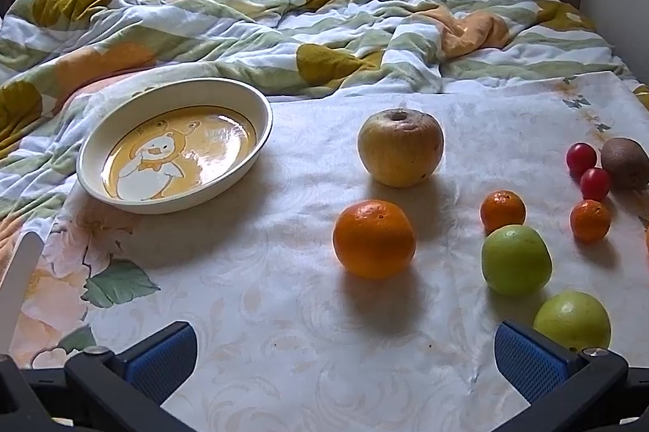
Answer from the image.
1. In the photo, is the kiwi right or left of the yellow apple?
right
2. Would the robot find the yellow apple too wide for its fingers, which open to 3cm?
yes
